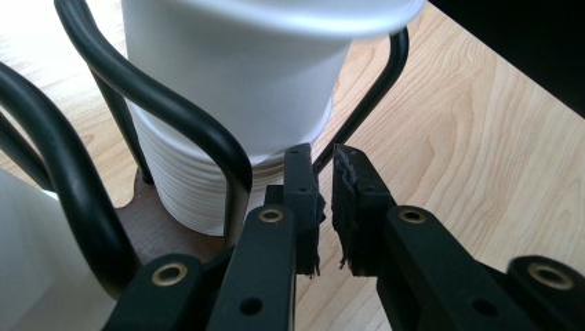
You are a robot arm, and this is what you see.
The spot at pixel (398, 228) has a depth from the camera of 6.3 cm.
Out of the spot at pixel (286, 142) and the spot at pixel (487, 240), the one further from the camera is the spot at pixel (487, 240).
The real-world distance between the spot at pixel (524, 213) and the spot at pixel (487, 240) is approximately 5.5 cm.
